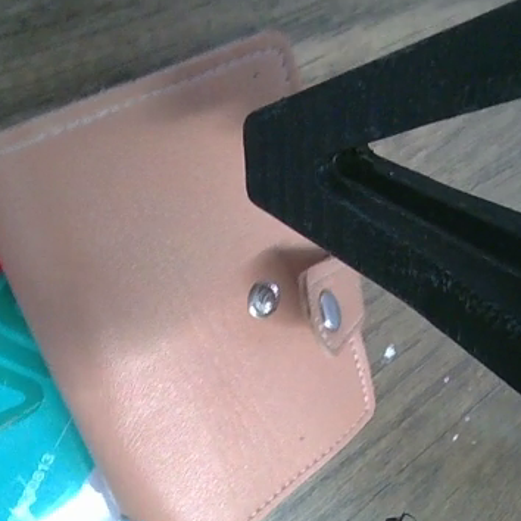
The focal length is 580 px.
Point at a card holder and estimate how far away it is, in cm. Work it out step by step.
Pixel: (211, 401)
Edge pixels: (117, 87), (280, 499)
Size in the image = √((280 - 117)² + (499 - 87)²) = 443 px
Actual size ≈ 10.2 cm
Distance = focal length × actual size / size in the image = 580 × 10.2 / 443 = 13.4 cm
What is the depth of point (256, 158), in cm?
9.7
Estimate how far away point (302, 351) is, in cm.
14.3
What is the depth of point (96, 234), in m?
0.111
